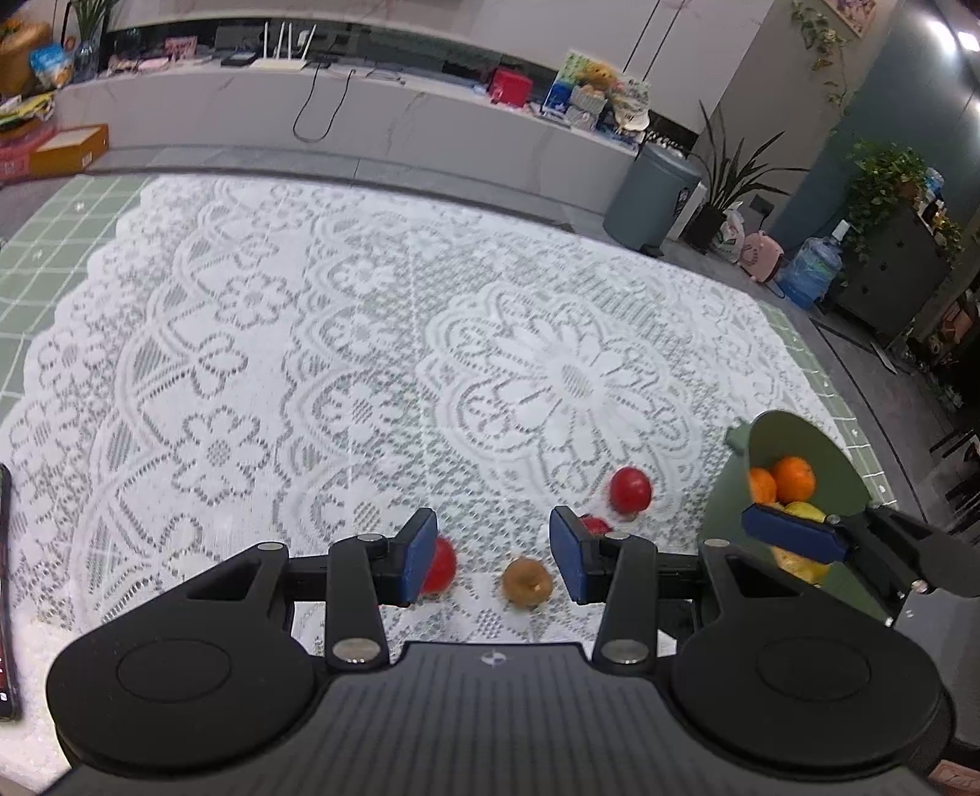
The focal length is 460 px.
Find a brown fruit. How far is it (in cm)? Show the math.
Location: (528, 581)
Edge pixels: (508, 602), (545, 565)
Size in pixels = sqrt((545 - 508)^2 + (602 - 565)^2) = 52 px
Real size: about 2.8 cm
Depth = focal length * real size / size in pixels = 460 * 2.8 / 52 = 24.8 cm
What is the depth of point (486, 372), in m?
0.352
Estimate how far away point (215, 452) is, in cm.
23.8
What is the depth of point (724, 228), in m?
1.924
